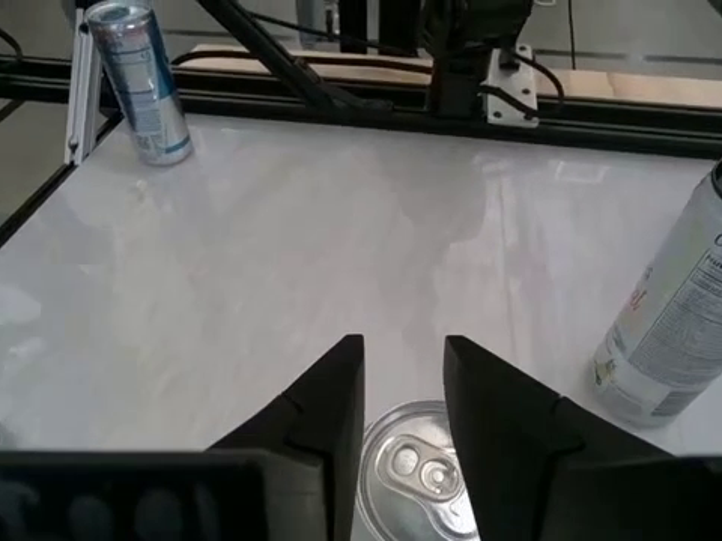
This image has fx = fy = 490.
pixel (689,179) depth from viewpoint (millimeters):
456
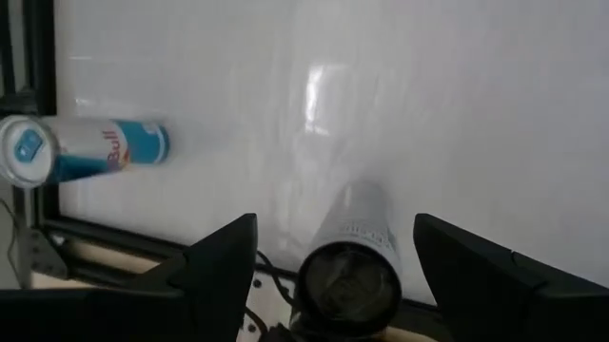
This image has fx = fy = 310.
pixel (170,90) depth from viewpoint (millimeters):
361
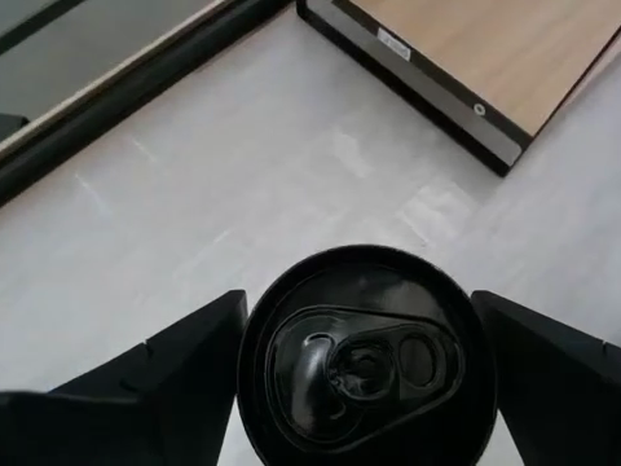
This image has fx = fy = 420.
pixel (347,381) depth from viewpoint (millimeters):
84
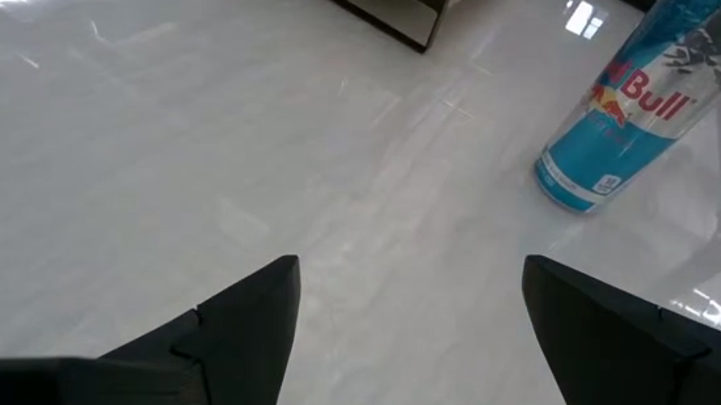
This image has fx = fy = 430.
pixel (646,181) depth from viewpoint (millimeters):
302
